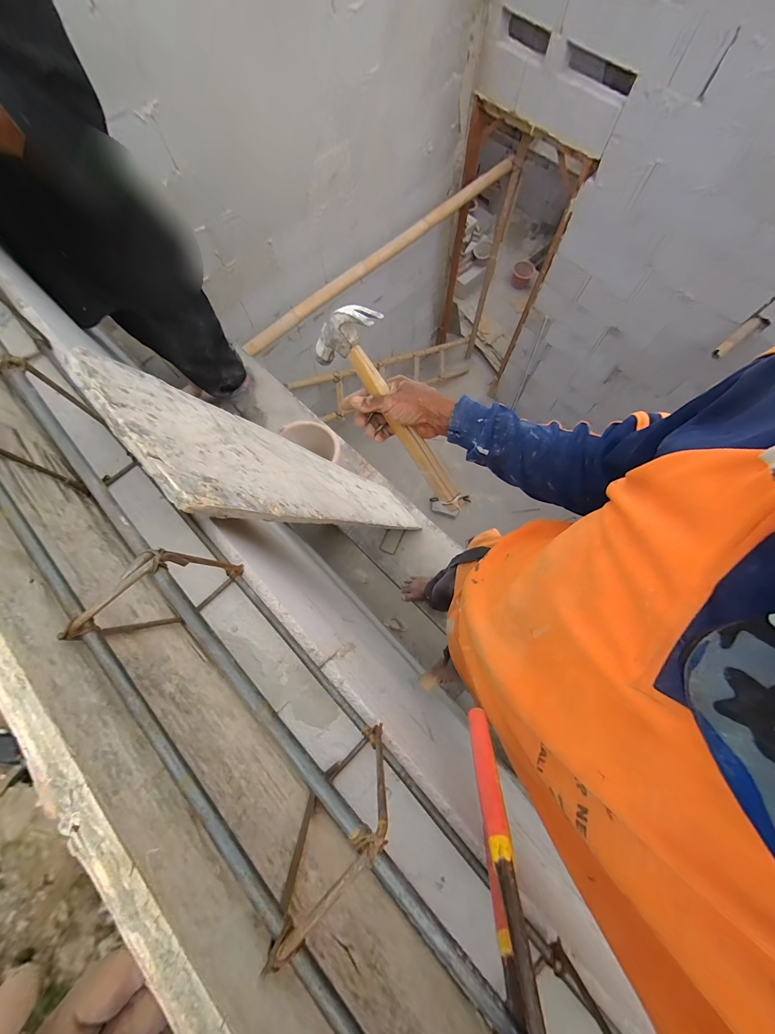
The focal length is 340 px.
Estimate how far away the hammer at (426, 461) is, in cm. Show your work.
Edges: (321, 326), (468, 497)
Actual size across the line of sight: about 30.3 cm
Apparent size = sqrt((468 - 321)^2 + (497 - 326)^2) = 225 px
Depth = focal length * actual size / apparent size = 340 * 30.3 / 225 = 45.8 cm
